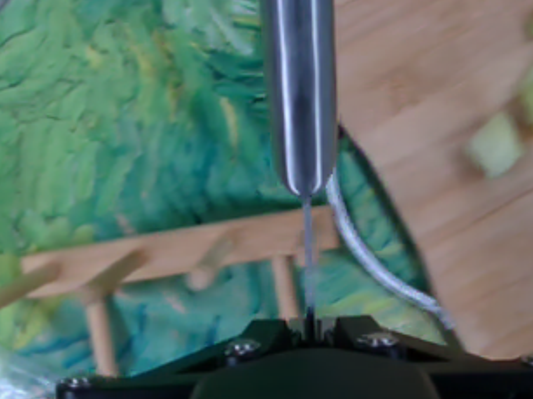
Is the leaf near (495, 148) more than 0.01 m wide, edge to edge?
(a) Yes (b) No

a

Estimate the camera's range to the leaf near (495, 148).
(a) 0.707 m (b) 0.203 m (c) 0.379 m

c

